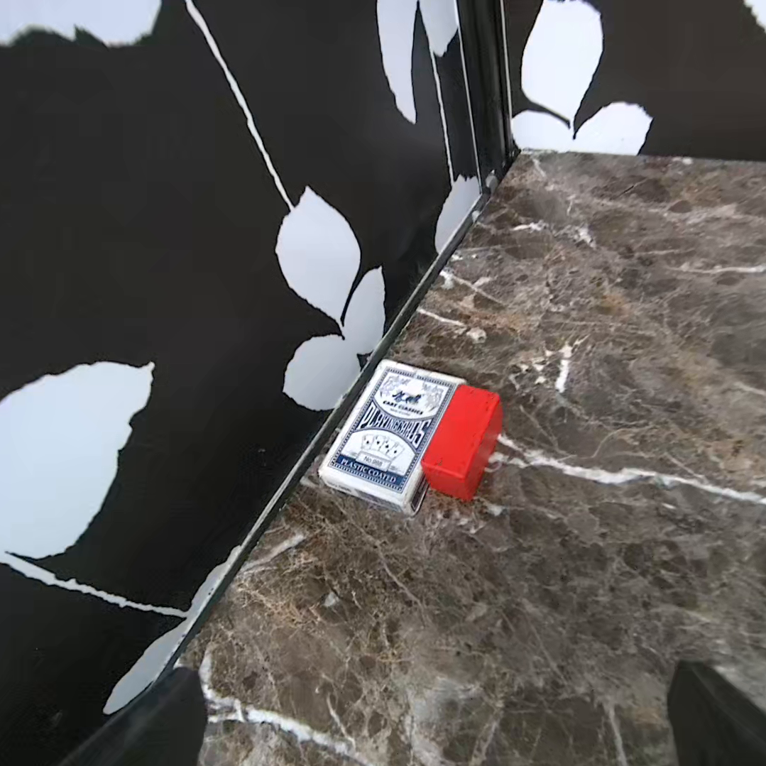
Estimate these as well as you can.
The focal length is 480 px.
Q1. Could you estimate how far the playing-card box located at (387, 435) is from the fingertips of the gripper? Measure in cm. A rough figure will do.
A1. 21 cm

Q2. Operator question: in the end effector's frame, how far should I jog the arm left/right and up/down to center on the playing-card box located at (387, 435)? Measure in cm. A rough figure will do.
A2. left by 3 cm, down by 6 cm

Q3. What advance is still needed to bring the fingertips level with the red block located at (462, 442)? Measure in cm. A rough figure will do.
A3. 18 cm

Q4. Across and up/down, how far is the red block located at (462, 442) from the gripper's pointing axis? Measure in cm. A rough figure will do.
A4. right by 2 cm, down by 5 cm

